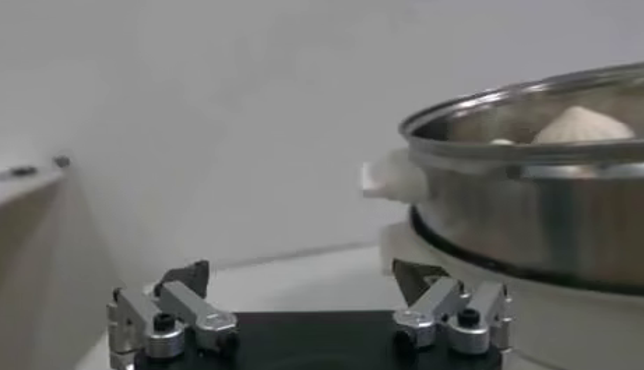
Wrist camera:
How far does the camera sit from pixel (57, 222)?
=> ~28.8 inches.
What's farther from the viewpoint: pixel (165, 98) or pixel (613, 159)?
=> Pixel (165, 98).
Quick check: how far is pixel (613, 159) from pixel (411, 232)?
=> ~6.1 inches.
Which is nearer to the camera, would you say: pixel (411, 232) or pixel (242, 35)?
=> Pixel (411, 232).
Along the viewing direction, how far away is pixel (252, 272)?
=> ~27.6 inches.
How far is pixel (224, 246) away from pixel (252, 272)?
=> ~2.8 inches.
